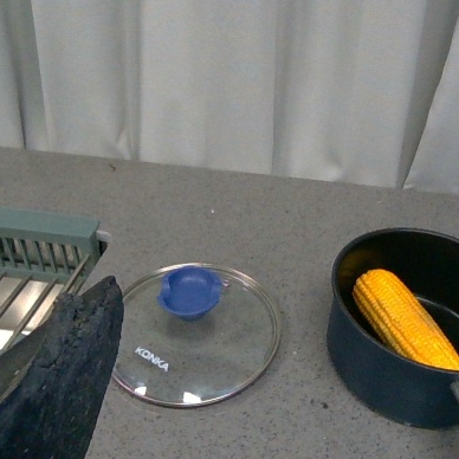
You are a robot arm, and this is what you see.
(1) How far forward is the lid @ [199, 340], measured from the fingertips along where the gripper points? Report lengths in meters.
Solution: Close to 0.25 m.
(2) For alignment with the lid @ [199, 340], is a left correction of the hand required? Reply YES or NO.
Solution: YES.
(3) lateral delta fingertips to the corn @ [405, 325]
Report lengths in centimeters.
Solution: That's 11 cm right.
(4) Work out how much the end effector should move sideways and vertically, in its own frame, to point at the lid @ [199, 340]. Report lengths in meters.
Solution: It's 0.08 m left and 0.27 m down.
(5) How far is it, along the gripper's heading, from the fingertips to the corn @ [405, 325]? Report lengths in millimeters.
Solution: The corn @ [405, 325] is 223 mm ahead.
